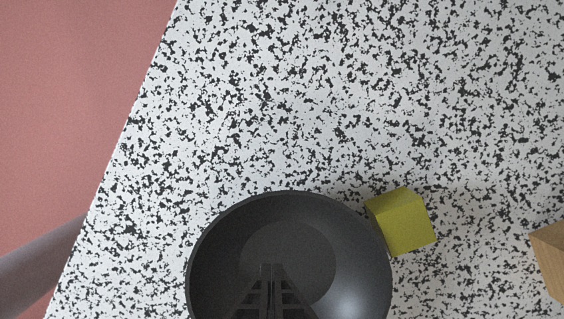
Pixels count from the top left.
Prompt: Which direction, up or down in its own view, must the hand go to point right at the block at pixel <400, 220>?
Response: up

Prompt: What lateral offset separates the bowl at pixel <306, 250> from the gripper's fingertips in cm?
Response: right: 2.6

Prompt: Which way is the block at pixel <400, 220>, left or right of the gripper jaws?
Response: right

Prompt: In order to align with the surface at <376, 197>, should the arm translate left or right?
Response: right

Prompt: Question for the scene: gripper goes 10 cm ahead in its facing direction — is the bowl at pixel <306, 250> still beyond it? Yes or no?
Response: no

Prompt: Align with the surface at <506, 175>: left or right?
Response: right

